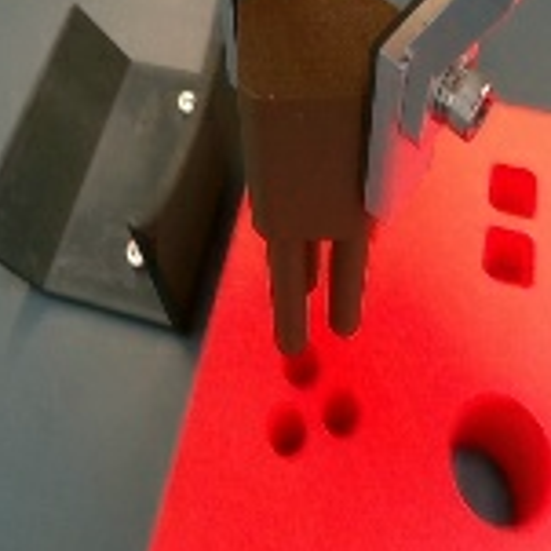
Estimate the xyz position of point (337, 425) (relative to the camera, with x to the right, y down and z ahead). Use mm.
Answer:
(25, 44, 226)

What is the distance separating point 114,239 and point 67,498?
0.097m

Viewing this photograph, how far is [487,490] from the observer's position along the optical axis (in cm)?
23.4

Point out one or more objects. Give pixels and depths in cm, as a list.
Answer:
- flat red plastic block [530,465]: 21.4 cm

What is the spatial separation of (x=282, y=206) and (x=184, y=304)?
136 mm

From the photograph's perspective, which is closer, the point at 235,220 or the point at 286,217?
the point at 286,217

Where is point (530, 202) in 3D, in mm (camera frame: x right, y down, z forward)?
(111, -24, 242)

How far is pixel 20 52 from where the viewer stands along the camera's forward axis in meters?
0.362

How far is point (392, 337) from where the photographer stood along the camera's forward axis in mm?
218

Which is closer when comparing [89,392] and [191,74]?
[89,392]

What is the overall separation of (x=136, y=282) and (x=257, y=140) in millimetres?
171

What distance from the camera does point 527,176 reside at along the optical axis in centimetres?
24.1

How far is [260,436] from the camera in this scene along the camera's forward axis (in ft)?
0.686

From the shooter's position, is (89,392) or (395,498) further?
(89,392)

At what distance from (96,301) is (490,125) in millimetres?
197

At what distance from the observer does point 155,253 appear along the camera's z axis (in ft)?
0.756

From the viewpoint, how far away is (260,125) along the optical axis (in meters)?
0.127

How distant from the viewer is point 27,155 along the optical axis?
29.1cm
